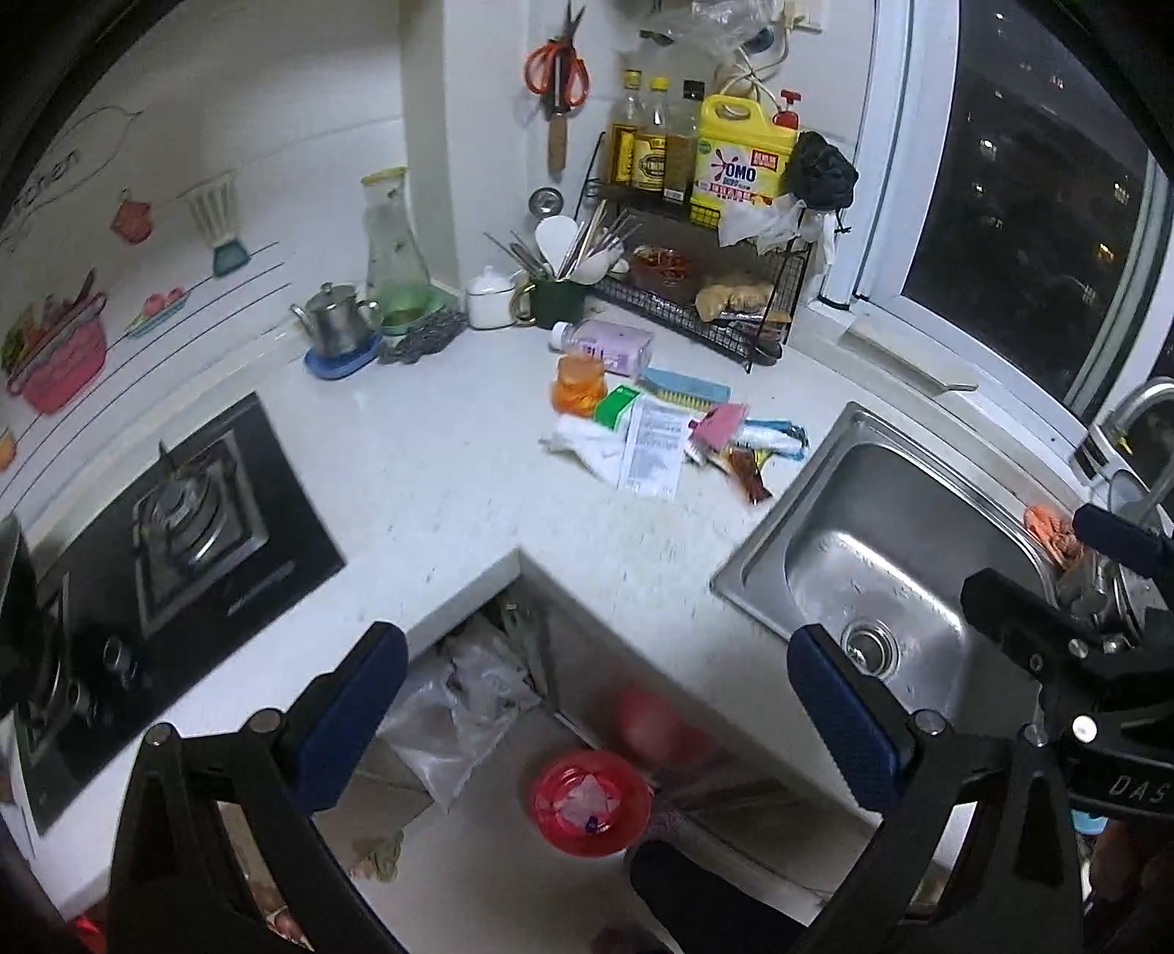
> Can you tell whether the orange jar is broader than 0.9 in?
yes
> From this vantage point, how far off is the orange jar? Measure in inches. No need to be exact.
19
